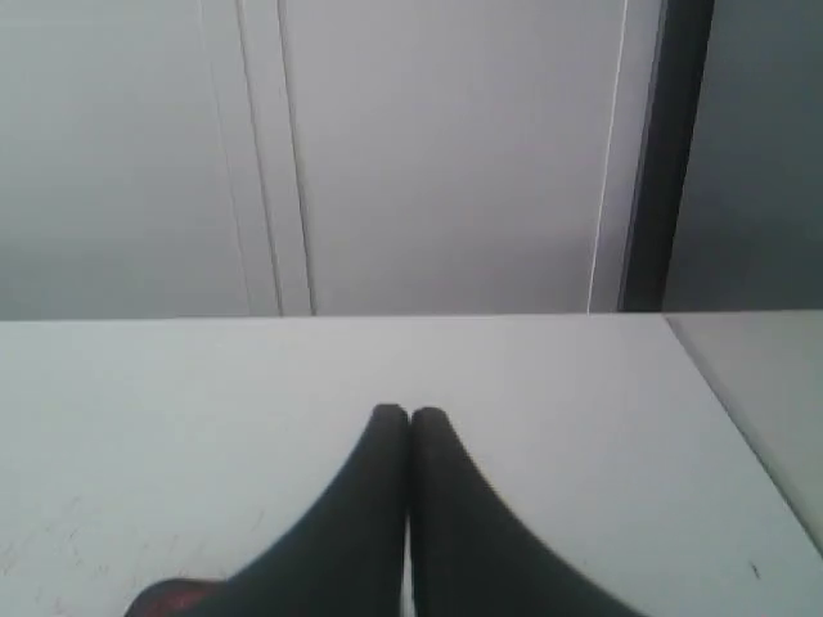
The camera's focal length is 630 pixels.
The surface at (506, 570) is 324 mm above the work surface.
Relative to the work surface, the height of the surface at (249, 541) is 0 mm.
